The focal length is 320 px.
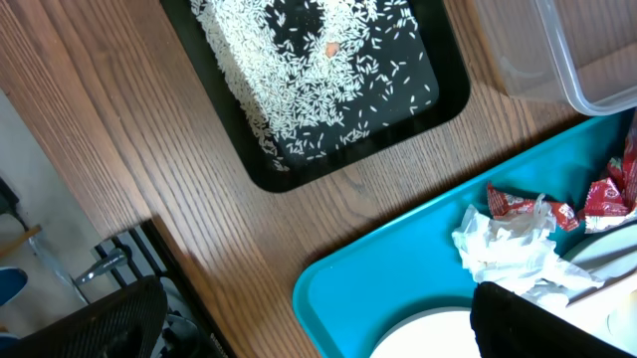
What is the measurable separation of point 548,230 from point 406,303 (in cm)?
14.9

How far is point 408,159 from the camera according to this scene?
0.299m

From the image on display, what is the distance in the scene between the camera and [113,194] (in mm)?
317

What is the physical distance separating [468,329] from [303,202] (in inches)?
8.46

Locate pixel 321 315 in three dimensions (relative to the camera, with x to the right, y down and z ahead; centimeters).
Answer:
(0.3, 14.1, 33.6)

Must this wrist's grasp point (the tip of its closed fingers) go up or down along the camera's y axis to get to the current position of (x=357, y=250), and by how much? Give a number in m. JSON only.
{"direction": "down", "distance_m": 0.035}

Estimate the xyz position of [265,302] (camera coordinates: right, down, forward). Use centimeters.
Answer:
(-5.7, 12.9, 33.9)

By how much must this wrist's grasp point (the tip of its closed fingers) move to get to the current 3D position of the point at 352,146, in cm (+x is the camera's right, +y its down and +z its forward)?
(3.1, -6.4, 19.8)

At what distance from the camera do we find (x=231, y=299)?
0.340 meters

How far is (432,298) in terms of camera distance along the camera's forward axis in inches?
12.86

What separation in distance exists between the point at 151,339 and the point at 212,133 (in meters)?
0.234

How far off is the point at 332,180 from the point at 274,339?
0.188 m

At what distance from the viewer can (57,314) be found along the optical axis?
140.7cm

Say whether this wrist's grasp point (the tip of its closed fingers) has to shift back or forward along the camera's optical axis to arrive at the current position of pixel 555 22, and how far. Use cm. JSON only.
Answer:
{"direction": "forward", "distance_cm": 8.4}

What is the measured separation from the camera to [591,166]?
0.287m

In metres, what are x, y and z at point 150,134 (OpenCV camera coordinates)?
(-0.158, -0.042, 0.302)

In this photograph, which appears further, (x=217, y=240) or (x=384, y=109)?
(x=217, y=240)

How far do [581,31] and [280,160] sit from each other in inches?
10.99

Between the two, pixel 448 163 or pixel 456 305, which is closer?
pixel 448 163

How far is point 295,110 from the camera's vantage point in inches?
11.34

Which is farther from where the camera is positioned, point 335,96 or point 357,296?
point 357,296

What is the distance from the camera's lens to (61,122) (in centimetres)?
30.2

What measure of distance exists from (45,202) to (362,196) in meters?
1.492

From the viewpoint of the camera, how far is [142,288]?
8.5 centimetres

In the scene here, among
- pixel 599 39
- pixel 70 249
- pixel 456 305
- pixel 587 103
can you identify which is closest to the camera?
pixel 587 103

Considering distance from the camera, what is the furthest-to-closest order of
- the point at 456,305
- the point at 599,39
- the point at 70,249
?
the point at 70,249
the point at 456,305
the point at 599,39

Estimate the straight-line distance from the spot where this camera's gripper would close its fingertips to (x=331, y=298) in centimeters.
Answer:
25.2
